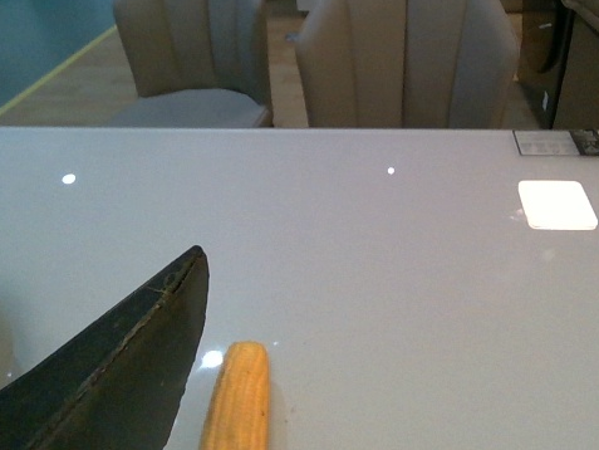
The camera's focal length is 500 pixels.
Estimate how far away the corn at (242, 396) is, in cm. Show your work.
True span ≈ 4.3 cm
Opposite edges: (212, 395), (269, 398)
Span in pixels = √((269 - 212)² + (398 - 395)²) = 57 px
Depth = focal length · true span / span in pixels = 500 · 4.3 / 57 = 37.7 cm
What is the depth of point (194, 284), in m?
0.091
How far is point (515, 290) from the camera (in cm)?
54.6
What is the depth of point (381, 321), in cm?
50.8
